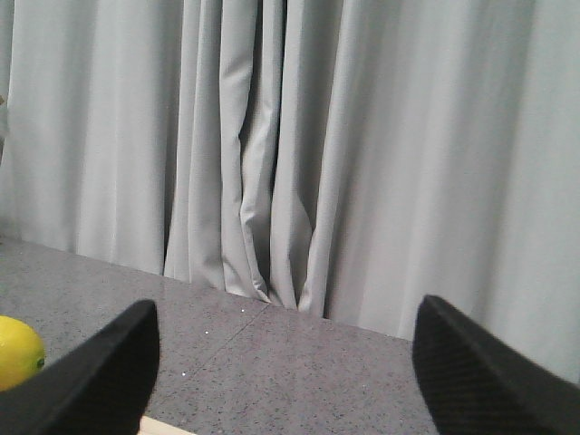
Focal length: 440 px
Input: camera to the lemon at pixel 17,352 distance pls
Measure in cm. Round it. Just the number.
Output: 38
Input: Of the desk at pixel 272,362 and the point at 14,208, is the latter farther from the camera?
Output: yep
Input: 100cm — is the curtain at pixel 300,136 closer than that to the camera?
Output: yep
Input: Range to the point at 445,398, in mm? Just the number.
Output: 99
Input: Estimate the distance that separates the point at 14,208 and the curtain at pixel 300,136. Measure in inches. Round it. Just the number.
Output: 23
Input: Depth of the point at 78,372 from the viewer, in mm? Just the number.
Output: 79
